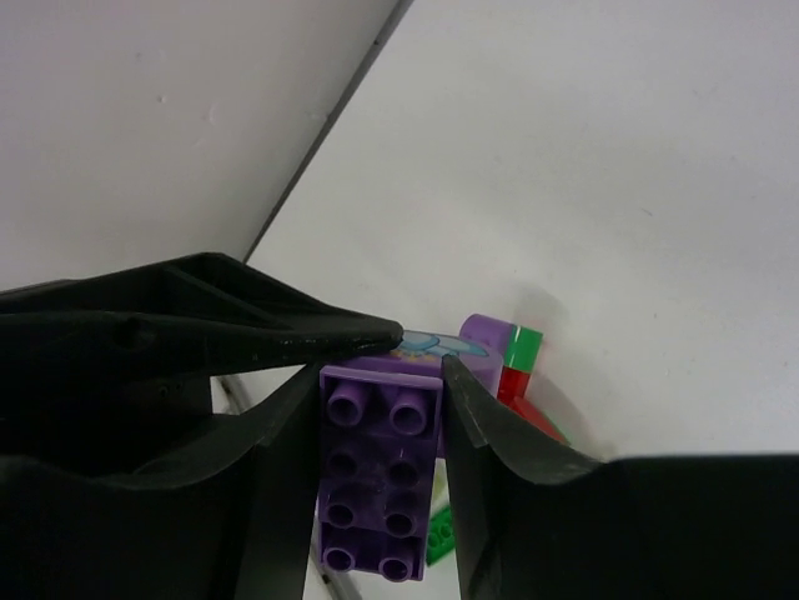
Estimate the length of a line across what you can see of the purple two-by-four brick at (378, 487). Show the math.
Actual span: about 6.1 cm
Endpoints: (375, 573), (383, 355)
Span in the image = sqrt((383 - 375)^2 + (573 - 355)^2) = 218 px
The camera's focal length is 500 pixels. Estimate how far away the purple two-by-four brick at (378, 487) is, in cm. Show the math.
Distance = focal length * actual span / span in the image = 500 * 6.1 / 218 = 14.0 cm
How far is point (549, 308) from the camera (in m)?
0.409
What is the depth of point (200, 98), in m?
0.603
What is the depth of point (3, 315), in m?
0.108
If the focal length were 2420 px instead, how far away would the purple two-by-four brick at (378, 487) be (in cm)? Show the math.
Distance = focal length * actual span / span in the image = 2420 * 6.1 / 218 = 67.7 cm
